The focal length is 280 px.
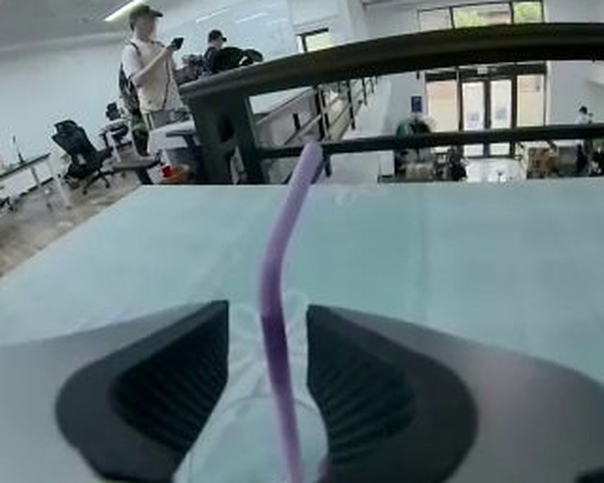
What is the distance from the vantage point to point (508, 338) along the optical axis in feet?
0.834

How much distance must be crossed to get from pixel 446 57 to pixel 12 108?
20.674 feet

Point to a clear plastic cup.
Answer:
(234,472)

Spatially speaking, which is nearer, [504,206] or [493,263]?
[493,263]

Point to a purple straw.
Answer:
(274, 316)

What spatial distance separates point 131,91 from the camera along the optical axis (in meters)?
1.717

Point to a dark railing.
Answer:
(533,48)

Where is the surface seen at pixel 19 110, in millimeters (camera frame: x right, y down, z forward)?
(-5062, -2048, 3308)

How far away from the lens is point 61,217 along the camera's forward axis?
107.57 inches

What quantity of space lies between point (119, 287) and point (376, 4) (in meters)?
7.067

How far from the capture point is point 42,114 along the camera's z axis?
3.720 m

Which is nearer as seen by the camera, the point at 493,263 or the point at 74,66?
the point at 493,263

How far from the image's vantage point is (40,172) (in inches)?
156.36

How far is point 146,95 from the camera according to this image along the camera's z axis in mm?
1742

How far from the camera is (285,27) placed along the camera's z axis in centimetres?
396.2

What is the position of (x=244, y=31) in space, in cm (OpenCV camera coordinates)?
(-99.8, -373.8, 412.1)

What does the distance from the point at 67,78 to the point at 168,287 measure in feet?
21.264

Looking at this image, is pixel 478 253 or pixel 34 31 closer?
pixel 478 253

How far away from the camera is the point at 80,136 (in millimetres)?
2794

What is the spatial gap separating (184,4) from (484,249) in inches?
246.19
